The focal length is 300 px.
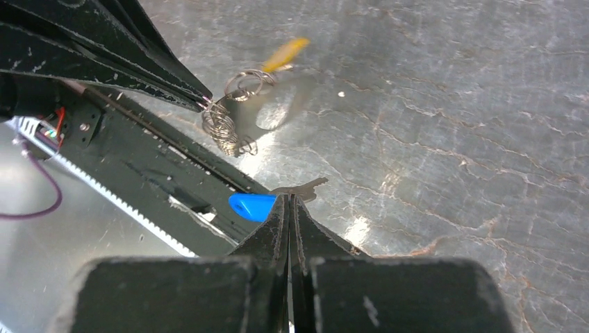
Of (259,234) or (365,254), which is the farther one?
(365,254)

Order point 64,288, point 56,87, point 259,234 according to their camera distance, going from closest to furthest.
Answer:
point 259,234
point 56,87
point 64,288

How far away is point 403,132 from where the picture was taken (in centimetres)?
34.5

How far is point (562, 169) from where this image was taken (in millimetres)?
310

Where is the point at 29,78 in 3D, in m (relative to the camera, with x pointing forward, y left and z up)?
(0.416, 0.370, 0.125)

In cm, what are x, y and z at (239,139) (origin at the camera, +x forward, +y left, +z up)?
(39.6, 7.1, 3.6)

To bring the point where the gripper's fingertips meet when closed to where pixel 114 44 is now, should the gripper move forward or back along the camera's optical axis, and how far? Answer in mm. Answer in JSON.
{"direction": "back", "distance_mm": 29}

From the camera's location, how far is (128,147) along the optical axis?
1.439 feet

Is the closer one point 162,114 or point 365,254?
point 365,254

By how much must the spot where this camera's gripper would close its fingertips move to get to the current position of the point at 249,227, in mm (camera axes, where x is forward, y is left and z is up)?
(254, 58, -63)

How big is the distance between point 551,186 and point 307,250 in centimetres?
35.6

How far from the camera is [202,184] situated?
16.33 inches

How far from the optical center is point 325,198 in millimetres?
375

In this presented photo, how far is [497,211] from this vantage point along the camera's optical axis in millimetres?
329

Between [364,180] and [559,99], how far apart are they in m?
0.214

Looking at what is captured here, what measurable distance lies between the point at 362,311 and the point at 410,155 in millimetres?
342

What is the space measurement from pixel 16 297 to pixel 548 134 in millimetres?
832

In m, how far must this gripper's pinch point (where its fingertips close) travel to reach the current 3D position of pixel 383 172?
0.233

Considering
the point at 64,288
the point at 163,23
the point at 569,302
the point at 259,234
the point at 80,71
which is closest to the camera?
the point at 259,234

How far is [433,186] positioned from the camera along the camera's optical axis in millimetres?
343

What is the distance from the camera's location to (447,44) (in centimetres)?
32.5

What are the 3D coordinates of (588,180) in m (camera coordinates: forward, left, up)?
(0.305, -0.304, -0.013)

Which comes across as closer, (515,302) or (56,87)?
(515,302)

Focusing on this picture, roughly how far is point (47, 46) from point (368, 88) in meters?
0.305

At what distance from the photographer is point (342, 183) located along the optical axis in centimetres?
36.8

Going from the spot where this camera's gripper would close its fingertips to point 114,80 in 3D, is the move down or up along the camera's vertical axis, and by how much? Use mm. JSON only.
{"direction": "up", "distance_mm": 56}
